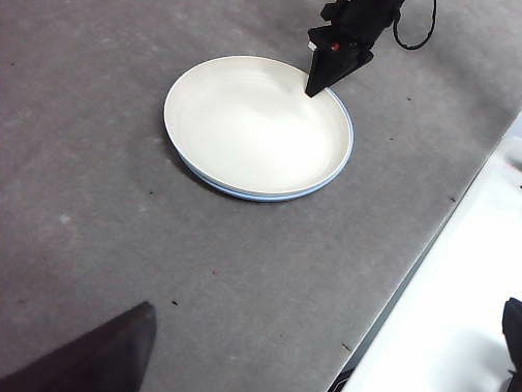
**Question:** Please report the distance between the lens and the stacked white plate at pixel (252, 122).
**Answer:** 54 centimetres

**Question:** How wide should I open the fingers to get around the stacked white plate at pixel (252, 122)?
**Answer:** 20 centimetres

